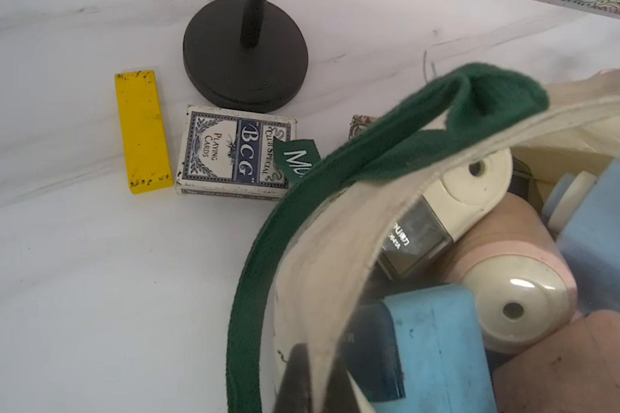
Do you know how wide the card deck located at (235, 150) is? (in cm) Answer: 7.1 centimetres
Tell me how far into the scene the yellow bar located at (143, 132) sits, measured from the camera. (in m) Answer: 0.296 metres
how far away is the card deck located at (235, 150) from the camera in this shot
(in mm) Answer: 302 millimetres
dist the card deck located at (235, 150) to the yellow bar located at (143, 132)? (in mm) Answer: 70 millimetres
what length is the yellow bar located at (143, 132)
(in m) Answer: 0.093 metres
